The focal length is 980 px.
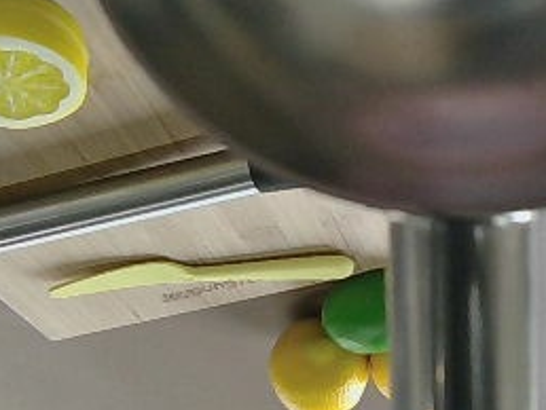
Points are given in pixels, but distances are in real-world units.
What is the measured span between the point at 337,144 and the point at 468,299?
0.063 feet

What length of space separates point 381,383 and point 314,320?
0.062m

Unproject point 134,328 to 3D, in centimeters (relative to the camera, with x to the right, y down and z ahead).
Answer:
(-9.1, 8.2, 67.0)

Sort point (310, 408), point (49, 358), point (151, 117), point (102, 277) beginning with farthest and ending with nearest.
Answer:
1. point (49, 358)
2. point (310, 408)
3. point (102, 277)
4. point (151, 117)

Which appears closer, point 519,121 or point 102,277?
point 519,121

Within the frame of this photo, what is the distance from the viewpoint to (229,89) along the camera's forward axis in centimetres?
9.7

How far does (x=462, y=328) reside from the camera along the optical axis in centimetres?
9.0

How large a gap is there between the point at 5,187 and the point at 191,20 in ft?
1.376

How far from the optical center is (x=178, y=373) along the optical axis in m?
0.732

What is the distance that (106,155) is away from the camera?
0.480 meters

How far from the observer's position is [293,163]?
0.098 metres

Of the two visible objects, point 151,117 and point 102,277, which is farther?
point 102,277

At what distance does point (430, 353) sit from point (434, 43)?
2.9cm

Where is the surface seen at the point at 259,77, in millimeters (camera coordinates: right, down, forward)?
(-1, -12, 95)

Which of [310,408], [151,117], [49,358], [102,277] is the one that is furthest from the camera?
[49,358]

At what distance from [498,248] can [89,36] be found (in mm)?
344

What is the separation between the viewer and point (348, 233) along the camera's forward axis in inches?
21.80

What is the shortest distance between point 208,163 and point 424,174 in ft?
1.237

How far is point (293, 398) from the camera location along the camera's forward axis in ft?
2.105

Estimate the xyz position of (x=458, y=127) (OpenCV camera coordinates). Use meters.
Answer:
(0.018, -0.007, 0.092)

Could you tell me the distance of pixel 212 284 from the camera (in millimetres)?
588

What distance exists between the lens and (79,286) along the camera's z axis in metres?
0.569
